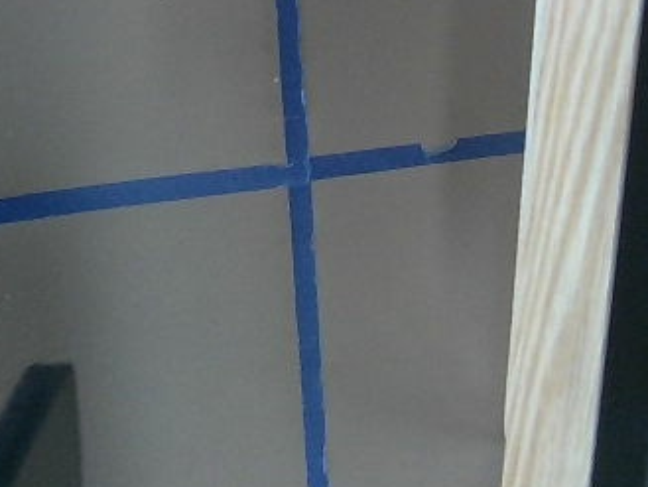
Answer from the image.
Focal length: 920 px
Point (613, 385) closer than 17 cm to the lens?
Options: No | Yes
Yes

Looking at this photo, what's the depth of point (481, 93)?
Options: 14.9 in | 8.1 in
14.9 in

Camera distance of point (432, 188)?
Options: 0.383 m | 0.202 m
0.383 m

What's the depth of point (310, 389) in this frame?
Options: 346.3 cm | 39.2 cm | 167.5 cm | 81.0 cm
39.2 cm

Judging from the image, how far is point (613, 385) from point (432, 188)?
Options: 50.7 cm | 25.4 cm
25.4 cm

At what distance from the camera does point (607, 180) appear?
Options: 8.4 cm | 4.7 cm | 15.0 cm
15.0 cm

